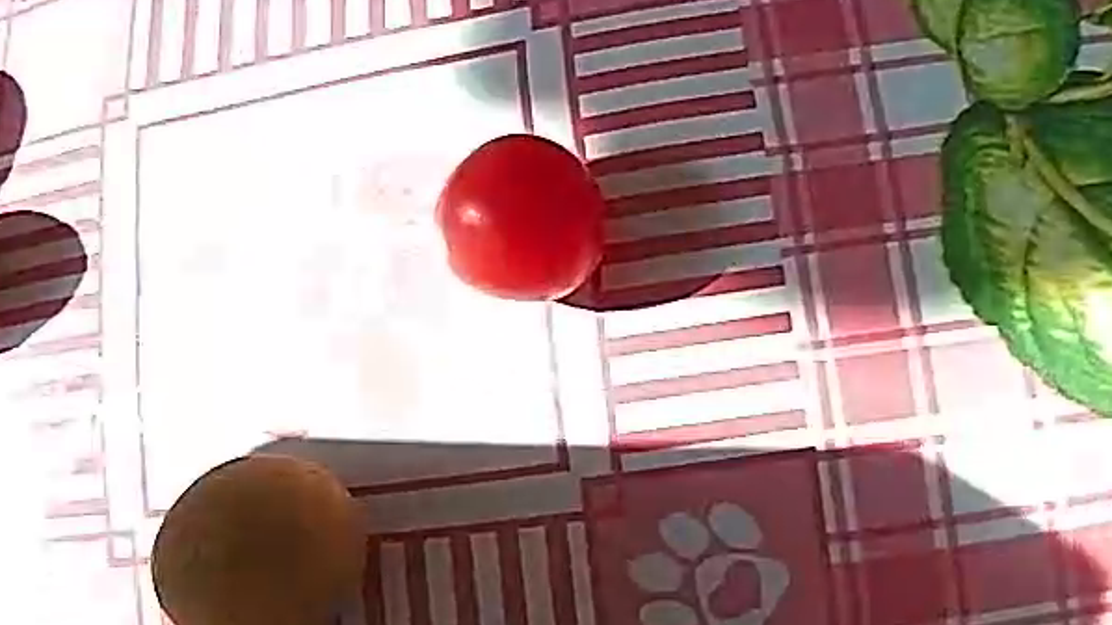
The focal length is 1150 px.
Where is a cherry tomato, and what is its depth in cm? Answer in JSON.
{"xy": [516, 203], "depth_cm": 13.8}
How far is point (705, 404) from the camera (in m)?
0.148
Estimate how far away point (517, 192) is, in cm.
13.8
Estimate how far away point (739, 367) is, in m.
0.148
